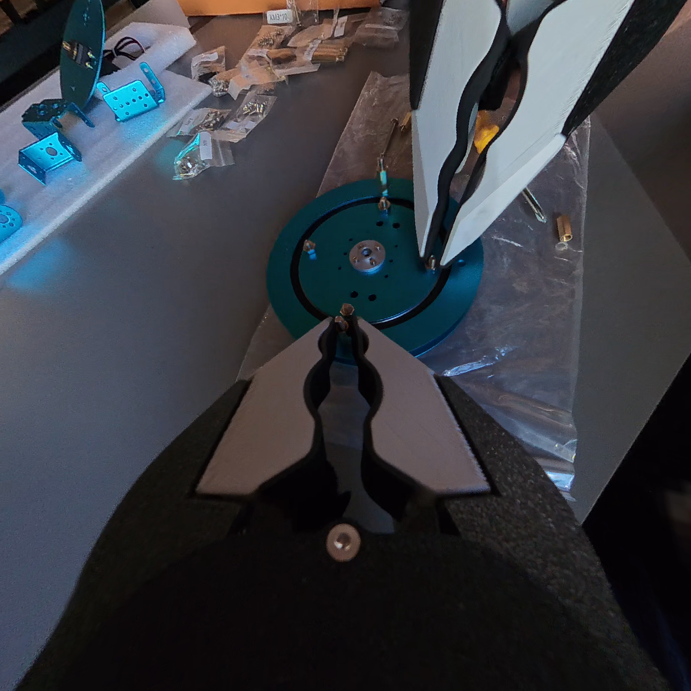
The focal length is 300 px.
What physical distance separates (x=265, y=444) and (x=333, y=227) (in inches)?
5.74

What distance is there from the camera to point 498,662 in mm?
39

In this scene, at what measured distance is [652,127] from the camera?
0.640ft

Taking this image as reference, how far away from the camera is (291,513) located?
0.494ft

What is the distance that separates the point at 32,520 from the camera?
0.177 m

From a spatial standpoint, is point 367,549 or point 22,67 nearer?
point 367,549

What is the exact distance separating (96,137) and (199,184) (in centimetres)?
16.9

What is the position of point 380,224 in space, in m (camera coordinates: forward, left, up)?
(0.180, -0.021, 0.072)

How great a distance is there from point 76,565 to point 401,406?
0.672 feet

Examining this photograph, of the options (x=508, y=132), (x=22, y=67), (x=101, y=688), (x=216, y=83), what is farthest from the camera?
(x=22, y=67)

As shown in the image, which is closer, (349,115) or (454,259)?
(454,259)

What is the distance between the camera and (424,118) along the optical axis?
0.132 m

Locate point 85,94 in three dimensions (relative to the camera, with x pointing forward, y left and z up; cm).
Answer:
(33.1, 28.2, 27.1)

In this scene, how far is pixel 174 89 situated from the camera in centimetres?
33.0

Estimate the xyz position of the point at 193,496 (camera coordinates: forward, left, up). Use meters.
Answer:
(0.062, 0.032, -0.031)

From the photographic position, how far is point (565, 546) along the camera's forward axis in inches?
2.13

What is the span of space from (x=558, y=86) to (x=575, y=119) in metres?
0.013

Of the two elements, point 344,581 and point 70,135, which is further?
point 70,135

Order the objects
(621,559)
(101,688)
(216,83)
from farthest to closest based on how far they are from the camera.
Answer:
(216,83)
(621,559)
(101,688)

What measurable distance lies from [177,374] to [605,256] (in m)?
0.266

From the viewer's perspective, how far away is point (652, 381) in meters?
0.142

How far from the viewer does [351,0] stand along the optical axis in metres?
0.316

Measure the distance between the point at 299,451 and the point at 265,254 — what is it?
181mm
